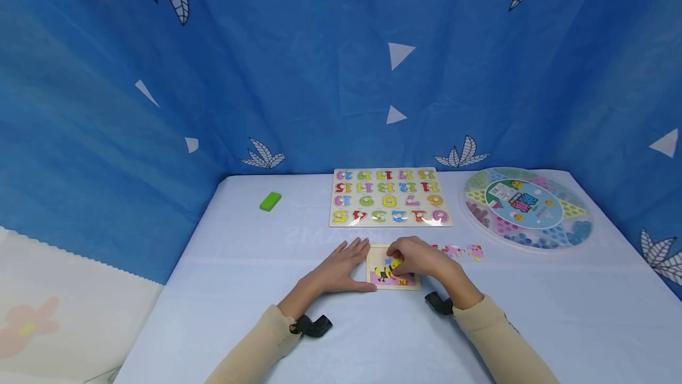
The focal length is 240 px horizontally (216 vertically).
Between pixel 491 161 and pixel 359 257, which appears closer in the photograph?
pixel 359 257

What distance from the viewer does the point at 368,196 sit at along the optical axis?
2.168 feet

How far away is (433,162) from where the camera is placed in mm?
706

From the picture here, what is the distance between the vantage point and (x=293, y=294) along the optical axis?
0.443 metres

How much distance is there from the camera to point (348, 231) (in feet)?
1.930

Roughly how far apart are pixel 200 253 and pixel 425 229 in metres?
0.535

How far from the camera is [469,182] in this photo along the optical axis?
0.655 m

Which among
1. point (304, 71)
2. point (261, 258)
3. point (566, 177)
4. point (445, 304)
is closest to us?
point (445, 304)

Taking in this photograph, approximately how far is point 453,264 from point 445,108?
1.270 feet

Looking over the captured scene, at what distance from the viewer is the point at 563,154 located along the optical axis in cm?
63.5

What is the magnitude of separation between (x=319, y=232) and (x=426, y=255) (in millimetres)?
266

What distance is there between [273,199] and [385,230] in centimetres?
31.4

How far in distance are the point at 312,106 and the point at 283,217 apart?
312 millimetres

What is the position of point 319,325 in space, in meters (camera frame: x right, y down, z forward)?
(-0.039, 0.260, 0.430)

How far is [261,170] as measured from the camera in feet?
2.475

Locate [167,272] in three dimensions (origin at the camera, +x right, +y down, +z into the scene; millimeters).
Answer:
(-383, 196, 539)

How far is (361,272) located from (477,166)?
18.53 inches

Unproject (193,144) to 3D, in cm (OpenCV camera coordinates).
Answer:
(-34.7, -12.4, 57.2)

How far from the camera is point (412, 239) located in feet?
1.548

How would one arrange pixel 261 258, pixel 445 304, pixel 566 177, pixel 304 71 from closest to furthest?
pixel 445 304, pixel 304 71, pixel 261 258, pixel 566 177

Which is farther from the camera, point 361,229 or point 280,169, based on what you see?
point 280,169

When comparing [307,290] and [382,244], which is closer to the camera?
[307,290]

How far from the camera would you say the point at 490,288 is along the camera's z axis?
47.6 cm
